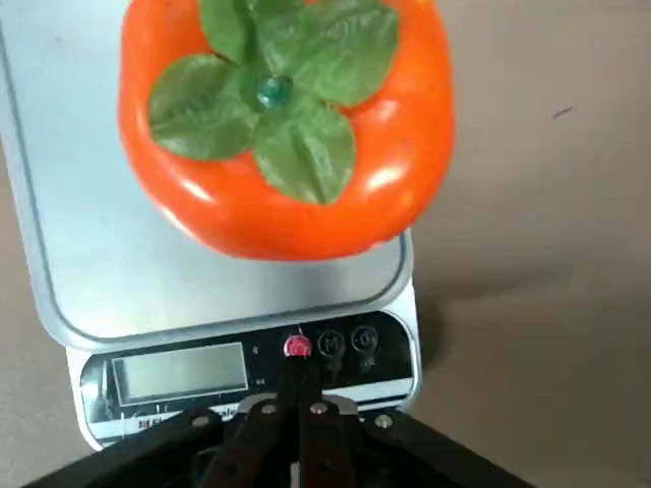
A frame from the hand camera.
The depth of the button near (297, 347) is 0.170m.
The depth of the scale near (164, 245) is 0.147m.
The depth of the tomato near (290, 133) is 0.082m.
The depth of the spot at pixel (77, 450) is 0.185m.
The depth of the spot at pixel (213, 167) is 0.083m.
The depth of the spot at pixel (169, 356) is 0.167m.
